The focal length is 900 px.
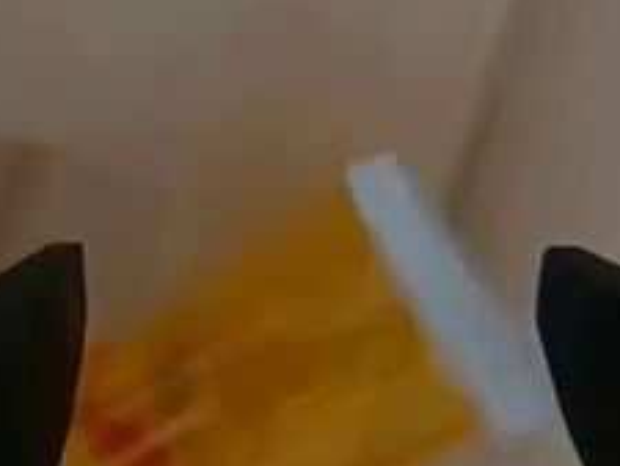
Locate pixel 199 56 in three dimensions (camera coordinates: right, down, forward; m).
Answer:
(-0.019, -0.031, 0.152)

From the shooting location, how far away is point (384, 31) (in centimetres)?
15.4

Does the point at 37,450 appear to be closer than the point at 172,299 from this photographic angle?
Yes

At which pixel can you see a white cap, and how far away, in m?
(450, 299), 0.163 m

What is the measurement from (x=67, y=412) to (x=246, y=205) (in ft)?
0.218

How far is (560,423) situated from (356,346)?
44 mm

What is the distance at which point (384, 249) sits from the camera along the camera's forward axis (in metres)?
0.159

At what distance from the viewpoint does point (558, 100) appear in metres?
0.160

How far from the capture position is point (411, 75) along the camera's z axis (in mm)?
157

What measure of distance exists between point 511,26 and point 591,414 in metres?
0.080

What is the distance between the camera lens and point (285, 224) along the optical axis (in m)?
0.160

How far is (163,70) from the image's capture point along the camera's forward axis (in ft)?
0.500

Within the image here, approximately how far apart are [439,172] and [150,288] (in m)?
0.056

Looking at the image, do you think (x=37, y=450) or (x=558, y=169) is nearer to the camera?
(x=37, y=450)

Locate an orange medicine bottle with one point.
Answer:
(271, 395)

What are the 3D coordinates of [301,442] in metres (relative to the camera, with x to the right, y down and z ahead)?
(-0.002, 0.036, 0.158)

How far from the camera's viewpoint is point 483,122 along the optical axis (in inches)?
6.28

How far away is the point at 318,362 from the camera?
15.7cm

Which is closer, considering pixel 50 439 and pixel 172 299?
pixel 50 439
